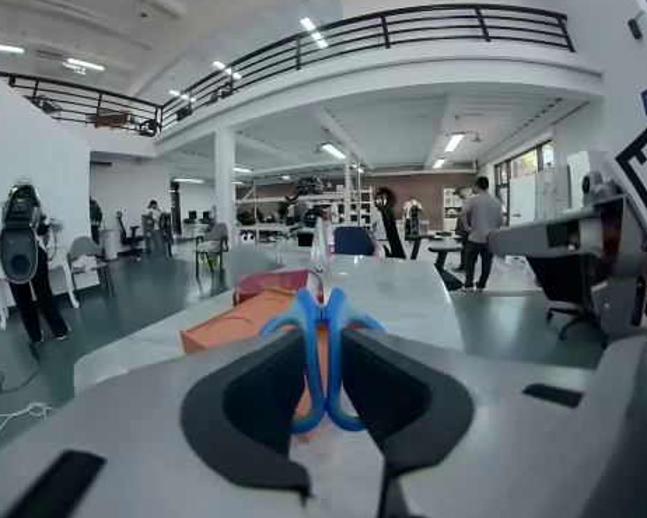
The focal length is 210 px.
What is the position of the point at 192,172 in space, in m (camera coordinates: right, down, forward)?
(-3.252, -2.051, 4.431)

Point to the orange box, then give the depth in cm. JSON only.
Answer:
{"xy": [241, 329], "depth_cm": 35.7}

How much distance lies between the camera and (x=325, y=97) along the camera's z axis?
2.086 m

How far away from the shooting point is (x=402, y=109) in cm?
279.3

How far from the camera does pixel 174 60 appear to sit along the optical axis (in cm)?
305.0

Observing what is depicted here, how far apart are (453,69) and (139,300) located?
4448mm

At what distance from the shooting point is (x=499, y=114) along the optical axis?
248.1 cm

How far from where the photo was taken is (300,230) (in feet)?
9.157

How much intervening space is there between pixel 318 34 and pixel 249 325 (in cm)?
370.6

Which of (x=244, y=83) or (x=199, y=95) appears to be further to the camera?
(x=199, y=95)

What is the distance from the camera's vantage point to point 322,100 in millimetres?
2118

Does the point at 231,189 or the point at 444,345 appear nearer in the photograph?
the point at 444,345

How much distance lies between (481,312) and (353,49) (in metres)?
3.510

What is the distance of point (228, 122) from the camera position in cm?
267.2

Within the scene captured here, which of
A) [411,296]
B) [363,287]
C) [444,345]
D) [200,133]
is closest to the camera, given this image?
[444,345]

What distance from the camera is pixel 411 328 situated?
468mm

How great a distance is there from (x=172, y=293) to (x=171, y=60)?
5.400 m

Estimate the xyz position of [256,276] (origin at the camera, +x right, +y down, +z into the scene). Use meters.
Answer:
(-0.221, 0.061, 0.693)
